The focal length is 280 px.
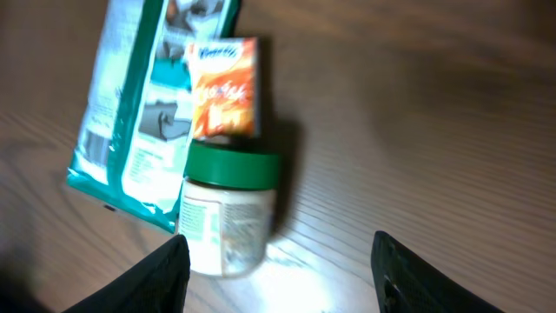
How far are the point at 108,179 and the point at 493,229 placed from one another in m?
0.319

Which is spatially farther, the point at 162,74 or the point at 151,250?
the point at 151,250

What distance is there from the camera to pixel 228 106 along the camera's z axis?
0.678ft

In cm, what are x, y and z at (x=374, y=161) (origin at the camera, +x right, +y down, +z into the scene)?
(7.4, 0.5, 20.9)

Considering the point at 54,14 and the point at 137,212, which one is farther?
the point at 54,14

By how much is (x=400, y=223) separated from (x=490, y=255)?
5.9cm

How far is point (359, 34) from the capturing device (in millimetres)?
209

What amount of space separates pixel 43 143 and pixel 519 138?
1.469ft

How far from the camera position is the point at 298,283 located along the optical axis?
9.08 inches

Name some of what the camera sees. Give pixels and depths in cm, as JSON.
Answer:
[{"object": "jar", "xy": [224, 216], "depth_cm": 17.7}]

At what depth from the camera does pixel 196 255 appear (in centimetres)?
18.2

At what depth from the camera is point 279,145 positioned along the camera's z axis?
0.760 feet

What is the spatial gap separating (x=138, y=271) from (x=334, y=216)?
170mm

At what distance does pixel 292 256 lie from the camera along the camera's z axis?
0.231 metres

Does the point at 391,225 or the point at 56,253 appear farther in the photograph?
the point at 56,253

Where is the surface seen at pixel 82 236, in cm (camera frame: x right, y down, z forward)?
(-21.3, 8.9, 30.7)

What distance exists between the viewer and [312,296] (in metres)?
0.227

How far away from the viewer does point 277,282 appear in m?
0.236
